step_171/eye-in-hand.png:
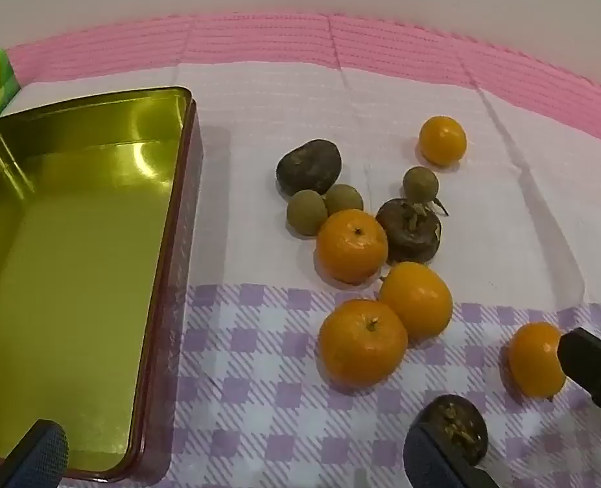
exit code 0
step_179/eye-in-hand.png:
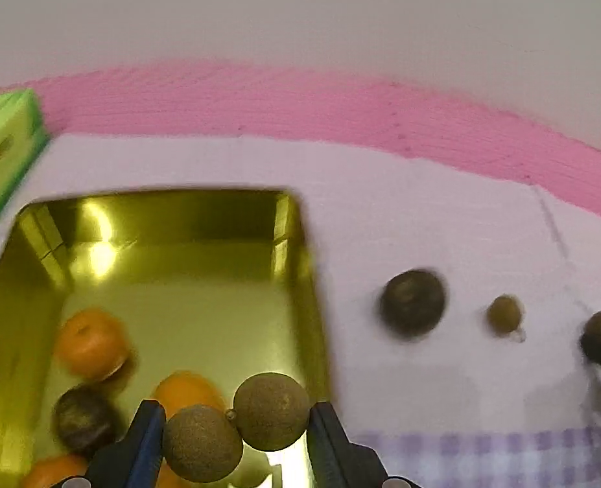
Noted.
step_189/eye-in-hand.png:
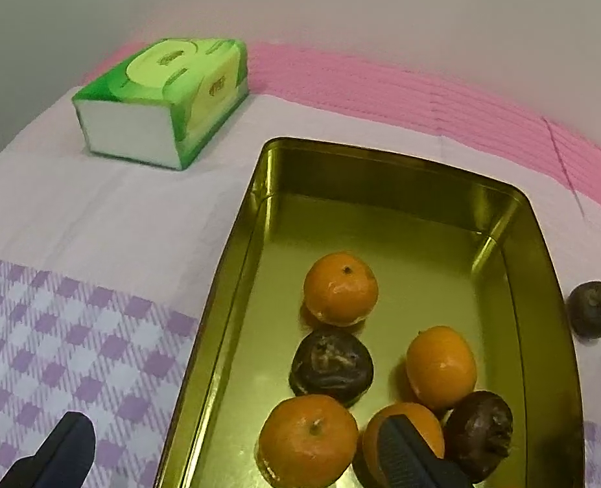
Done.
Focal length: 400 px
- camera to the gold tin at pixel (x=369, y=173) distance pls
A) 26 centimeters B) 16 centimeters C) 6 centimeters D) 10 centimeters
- A
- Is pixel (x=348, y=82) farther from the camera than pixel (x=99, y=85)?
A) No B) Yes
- B
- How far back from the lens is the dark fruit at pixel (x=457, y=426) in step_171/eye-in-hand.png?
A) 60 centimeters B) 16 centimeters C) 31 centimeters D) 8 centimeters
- B
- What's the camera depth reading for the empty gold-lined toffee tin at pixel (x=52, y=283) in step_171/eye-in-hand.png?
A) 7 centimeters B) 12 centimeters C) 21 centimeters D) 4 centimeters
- C
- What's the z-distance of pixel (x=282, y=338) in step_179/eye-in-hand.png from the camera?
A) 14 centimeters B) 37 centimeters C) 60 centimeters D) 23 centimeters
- D
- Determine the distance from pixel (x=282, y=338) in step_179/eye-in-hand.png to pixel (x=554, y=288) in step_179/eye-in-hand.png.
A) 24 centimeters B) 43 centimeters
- A
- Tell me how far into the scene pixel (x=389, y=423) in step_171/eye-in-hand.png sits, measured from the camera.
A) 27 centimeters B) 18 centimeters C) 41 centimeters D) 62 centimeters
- B
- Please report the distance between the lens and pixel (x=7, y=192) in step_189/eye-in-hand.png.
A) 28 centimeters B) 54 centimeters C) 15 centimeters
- A
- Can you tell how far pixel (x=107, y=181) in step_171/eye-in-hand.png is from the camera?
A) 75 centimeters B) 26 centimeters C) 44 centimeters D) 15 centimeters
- B
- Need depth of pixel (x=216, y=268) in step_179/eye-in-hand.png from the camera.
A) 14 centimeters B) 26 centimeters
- B
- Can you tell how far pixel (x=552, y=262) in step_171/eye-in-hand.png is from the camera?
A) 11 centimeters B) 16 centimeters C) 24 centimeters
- C
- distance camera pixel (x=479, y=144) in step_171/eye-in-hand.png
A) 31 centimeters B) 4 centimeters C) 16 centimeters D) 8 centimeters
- A
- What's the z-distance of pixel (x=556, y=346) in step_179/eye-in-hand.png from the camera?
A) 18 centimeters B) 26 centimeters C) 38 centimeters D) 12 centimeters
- B
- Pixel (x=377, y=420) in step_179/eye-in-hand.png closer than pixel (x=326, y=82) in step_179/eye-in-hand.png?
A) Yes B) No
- A
